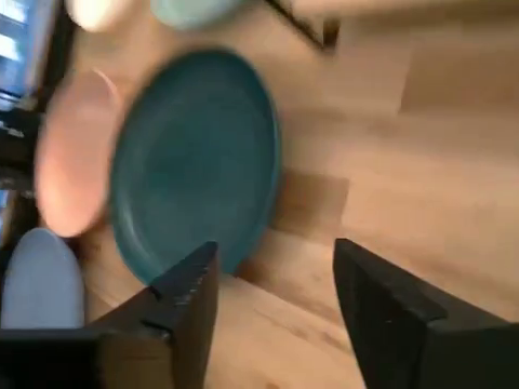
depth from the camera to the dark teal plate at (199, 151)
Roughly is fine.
31 centimetres
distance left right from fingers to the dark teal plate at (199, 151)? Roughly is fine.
Left: 5 centimetres
